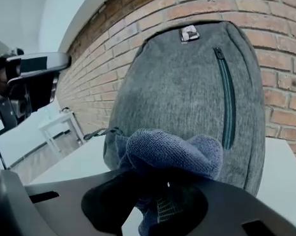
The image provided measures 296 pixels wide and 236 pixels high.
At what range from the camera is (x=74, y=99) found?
1.063 metres

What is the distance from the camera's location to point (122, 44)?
1.274ft

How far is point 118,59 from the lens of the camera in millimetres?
438

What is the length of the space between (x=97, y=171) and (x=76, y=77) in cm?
95.2

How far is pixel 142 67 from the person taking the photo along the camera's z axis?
198 mm

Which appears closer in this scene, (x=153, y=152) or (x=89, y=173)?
(x=153, y=152)

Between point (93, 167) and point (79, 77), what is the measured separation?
0.866 metres

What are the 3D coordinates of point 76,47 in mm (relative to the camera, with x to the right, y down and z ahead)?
(-599, -606, 602)

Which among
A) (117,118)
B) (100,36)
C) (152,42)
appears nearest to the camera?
(117,118)

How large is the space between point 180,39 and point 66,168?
0.550 m

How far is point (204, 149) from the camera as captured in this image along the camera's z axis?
0.080m

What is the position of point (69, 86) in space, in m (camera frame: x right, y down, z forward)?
(-1.025, -0.422, 1.023)

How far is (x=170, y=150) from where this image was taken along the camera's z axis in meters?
0.079

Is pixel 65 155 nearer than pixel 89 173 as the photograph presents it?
No

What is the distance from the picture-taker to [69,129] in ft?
7.977

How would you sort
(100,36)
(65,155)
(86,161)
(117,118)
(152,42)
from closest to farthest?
1. (117,118)
2. (152,42)
3. (86,161)
4. (100,36)
5. (65,155)

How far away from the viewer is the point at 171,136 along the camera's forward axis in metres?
0.087

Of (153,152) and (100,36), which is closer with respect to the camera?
(153,152)

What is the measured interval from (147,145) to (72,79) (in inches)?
47.93

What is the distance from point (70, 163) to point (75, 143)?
2135 millimetres

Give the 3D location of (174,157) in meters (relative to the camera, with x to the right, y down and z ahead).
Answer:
(0.022, 0.033, 0.077)

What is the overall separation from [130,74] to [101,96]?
0.535 metres

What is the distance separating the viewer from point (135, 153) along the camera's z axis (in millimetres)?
90
